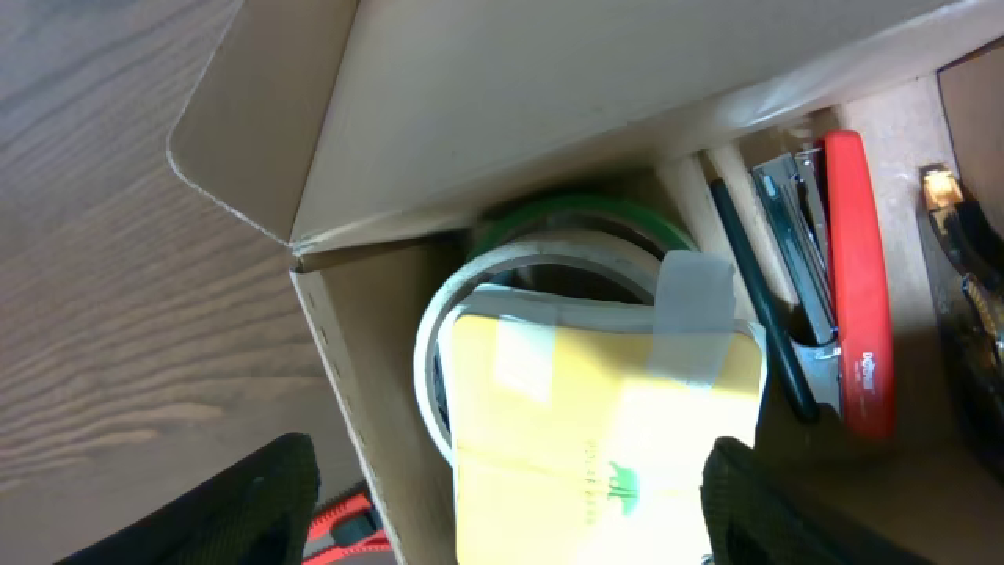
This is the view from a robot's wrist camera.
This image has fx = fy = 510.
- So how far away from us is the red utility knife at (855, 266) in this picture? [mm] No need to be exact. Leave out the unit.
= 156
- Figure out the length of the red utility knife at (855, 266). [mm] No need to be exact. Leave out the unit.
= 98
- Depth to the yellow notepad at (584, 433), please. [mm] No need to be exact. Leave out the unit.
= 117
